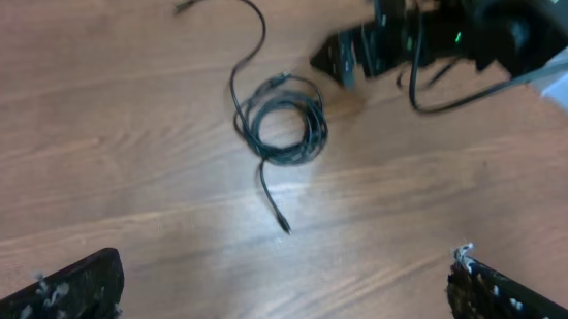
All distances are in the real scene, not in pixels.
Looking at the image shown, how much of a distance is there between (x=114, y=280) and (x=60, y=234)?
0.46 m

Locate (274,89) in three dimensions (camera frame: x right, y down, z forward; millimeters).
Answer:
(-16, -118, 564)

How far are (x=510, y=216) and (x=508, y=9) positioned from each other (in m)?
0.44

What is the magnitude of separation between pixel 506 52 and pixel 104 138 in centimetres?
51.4

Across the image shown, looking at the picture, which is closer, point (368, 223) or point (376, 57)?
point (376, 57)

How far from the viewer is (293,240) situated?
51.3 cm

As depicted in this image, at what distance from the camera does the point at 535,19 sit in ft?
0.82

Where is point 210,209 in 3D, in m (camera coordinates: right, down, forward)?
(-0.110, 0.074, 0.505)

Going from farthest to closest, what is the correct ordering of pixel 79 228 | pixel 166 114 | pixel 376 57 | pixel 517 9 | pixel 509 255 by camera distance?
pixel 509 255 → pixel 166 114 → pixel 79 228 → pixel 376 57 → pixel 517 9

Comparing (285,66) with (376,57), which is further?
(285,66)

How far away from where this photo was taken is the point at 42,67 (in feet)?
1.69

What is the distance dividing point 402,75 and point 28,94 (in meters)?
0.61

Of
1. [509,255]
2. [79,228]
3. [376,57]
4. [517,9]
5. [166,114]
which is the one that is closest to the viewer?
[517,9]

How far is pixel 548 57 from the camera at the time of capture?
0.26 metres

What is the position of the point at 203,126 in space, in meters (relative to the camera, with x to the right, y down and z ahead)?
(-0.126, -0.052, 0.531)

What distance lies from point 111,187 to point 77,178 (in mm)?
48

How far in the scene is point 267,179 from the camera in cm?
52.8

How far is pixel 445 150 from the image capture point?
588mm

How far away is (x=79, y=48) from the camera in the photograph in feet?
1.74

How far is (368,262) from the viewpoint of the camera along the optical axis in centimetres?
52.3

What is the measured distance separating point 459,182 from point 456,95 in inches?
6.52

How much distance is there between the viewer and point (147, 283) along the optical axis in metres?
0.47
